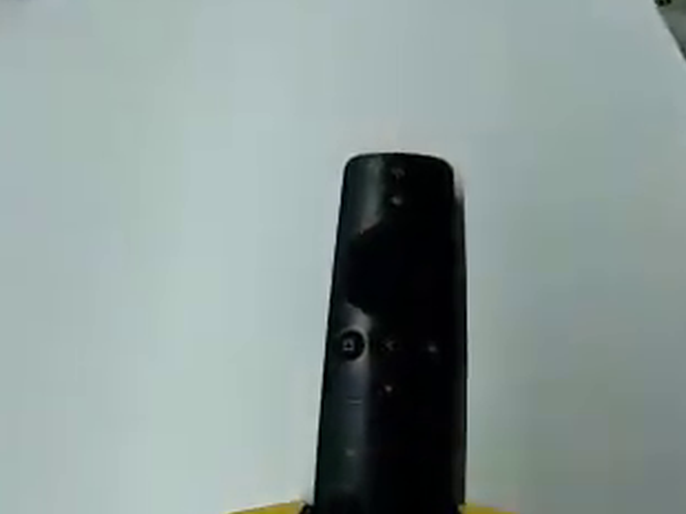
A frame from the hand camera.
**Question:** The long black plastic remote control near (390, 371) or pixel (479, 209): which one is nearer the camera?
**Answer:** I'd say the long black plastic remote control near (390, 371).

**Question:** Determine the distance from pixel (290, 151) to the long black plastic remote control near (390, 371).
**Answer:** Looks like 9.9 cm.

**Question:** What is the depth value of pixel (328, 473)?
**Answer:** Approximately 10.9 cm.

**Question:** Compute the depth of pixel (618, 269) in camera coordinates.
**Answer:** About 14.9 cm from the camera.

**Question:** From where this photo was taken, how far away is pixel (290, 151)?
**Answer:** It's roughly 17.9 cm from the lens.

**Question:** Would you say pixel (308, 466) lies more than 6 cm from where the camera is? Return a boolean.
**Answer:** true

